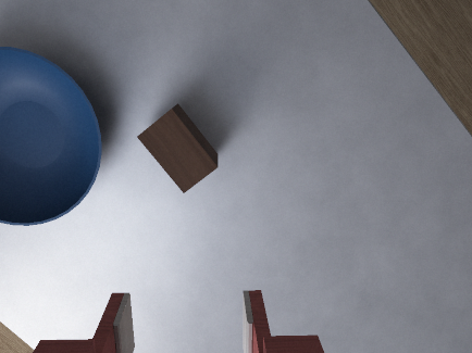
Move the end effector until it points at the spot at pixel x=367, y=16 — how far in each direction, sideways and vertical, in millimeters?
171 mm to the right and 128 mm up, roughly.
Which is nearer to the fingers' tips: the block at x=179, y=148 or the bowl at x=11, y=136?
It would be the block.
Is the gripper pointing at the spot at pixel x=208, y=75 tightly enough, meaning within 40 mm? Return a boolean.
False
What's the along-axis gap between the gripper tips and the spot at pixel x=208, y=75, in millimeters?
354 mm more.
